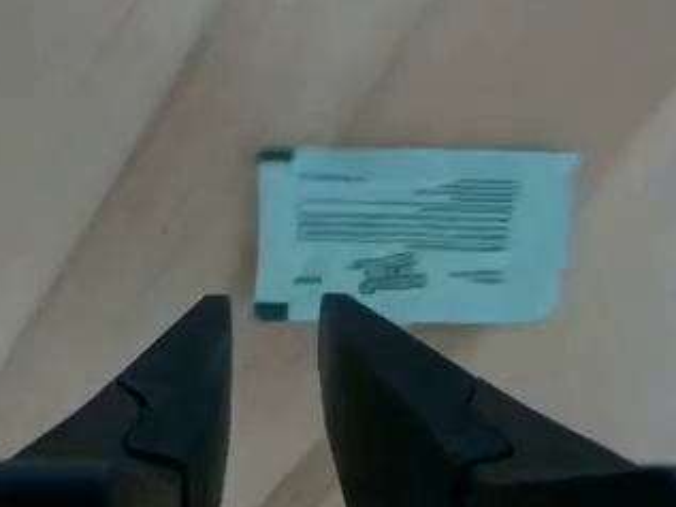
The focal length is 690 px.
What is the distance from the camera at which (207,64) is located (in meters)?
0.13

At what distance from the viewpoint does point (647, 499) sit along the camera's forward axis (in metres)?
0.05

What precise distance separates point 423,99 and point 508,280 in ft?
0.13

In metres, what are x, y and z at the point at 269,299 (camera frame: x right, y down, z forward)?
(-0.015, 0.009, 0.143)

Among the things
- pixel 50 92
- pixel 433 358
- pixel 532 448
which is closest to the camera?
pixel 532 448

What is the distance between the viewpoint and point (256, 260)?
5.57 inches

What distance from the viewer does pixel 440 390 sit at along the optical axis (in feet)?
0.26

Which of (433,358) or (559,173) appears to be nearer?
(433,358)

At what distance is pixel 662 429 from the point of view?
0.533 feet

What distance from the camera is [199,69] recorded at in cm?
13.2

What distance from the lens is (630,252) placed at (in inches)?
6.03

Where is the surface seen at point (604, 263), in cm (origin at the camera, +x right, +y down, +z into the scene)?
(5.3, 0.2, 15.3)

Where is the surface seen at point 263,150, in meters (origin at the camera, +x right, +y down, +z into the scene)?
(-0.015, -0.021, 0.137)

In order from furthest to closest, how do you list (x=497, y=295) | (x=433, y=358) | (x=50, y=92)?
(x=497, y=295)
(x=50, y=92)
(x=433, y=358)

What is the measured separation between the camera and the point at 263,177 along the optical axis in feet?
0.45

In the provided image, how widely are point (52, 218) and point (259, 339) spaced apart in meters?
0.05

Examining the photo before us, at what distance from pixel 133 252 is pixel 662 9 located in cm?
11.4

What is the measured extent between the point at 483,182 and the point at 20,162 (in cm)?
9.3

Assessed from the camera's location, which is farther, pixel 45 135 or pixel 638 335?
pixel 638 335

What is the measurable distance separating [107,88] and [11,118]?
20 mm

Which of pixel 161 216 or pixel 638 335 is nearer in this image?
pixel 161 216

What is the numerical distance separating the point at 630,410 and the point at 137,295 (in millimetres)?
107

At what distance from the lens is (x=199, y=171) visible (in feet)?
0.45
